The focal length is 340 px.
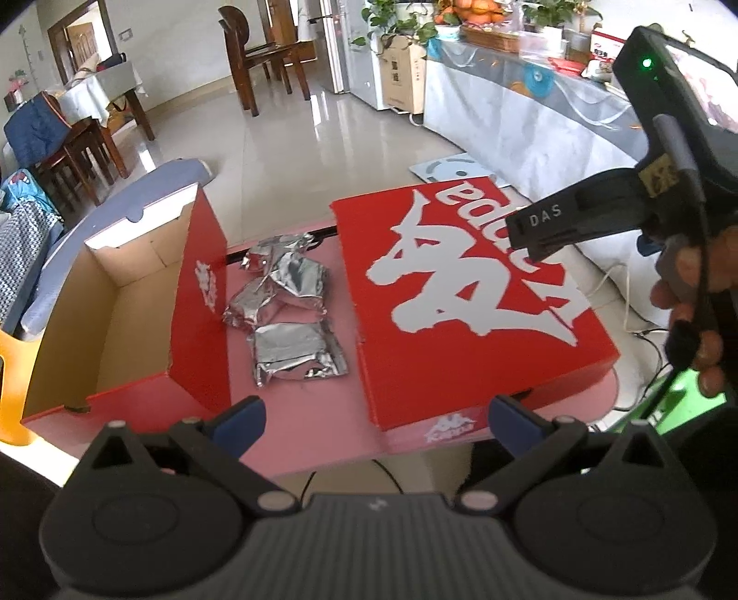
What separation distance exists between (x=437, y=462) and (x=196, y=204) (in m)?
0.515

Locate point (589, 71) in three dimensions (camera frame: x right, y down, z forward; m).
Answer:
(0.496, -0.578, 0.528)

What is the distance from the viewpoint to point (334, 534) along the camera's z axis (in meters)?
0.049

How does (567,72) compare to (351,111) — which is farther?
(351,111)

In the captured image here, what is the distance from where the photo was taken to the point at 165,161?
155.7 centimetres

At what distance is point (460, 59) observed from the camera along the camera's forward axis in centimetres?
89.6

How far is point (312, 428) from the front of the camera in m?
0.304

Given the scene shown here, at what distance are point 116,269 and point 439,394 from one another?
20.99 inches

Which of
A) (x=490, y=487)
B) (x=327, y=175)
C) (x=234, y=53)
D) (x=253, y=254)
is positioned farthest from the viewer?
(x=234, y=53)

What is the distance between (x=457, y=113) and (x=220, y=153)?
1.138 m

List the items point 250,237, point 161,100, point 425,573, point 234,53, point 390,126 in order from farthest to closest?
point 161,100 > point 234,53 > point 390,126 > point 250,237 > point 425,573

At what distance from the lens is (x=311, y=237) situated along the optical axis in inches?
17.52

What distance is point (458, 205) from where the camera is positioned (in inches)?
16.55

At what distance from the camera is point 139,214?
0.402 m

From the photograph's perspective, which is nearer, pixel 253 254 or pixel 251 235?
pixel 253 254

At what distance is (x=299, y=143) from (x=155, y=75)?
2.926 metres

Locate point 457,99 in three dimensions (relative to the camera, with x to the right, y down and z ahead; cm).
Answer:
(28.5, -78.3, 102.6)

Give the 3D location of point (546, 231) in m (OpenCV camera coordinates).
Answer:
(0.086, -0.044, 0.155)

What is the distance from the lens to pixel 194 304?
0.302 m

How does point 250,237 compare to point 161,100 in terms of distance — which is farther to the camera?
point 161,100

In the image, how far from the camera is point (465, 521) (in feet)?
0.170

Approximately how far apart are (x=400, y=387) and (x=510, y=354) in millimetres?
100

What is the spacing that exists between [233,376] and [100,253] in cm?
34.2
